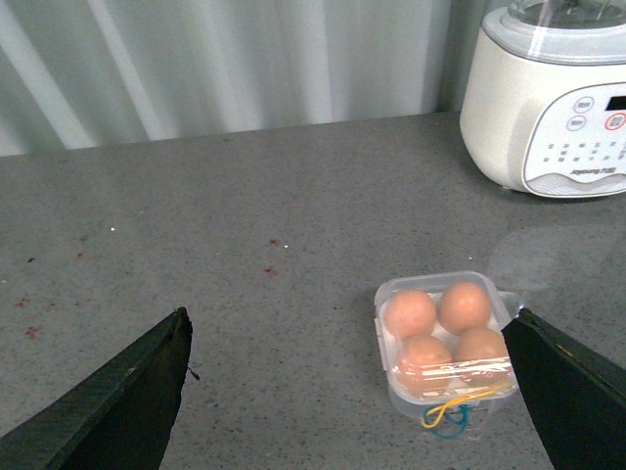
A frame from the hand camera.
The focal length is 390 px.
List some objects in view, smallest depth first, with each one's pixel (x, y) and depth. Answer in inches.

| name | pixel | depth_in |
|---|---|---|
| yellow rubber band | [440, 410] | 10.7 |
| blue rubber band | [464, 421] | 10.8 |
| clear plastic egg container | [453, 383] | 11.0 |
| brown egg | [420, 359] | 11.1 |
| brown egg | [485, 349] | 11.2 |
| brown egg | [464, 305] | 12.2 |
| brown egg | [410, 312] | 12.2 |
| white curtain | [74, 73] | 24.4 |

